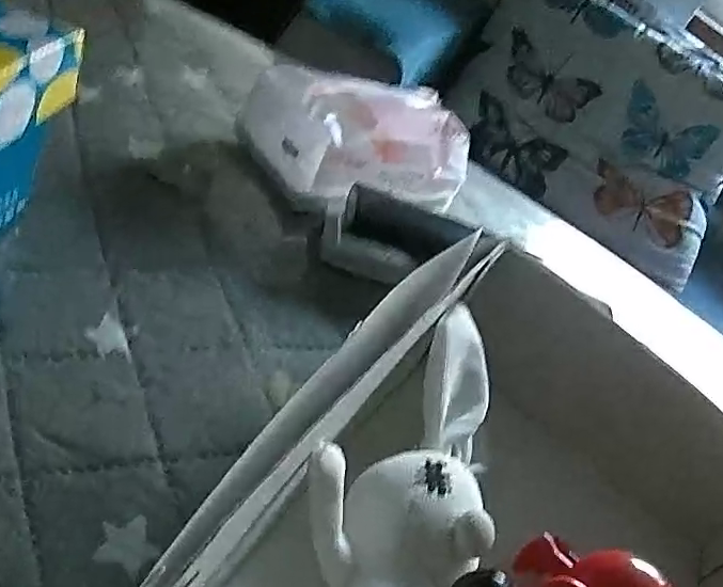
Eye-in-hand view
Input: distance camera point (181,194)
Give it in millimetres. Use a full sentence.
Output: From the lens, point (181,194) is about 418 millimetres away.
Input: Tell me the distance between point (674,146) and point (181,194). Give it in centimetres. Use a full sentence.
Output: The segment joining point (674,146) and point (181,194) has a length of 135.9 centimetres.
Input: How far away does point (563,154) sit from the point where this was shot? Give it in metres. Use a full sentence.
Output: Point (563,154) has a depth from the camera of 1.537 metres.
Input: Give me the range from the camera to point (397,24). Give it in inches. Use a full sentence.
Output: The depth of point (397,24) is 51.1 inches.
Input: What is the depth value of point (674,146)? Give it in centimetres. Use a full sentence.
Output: Point (674,146) is at a depth of 153.7 centimetres.
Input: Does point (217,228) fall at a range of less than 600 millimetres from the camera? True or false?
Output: true
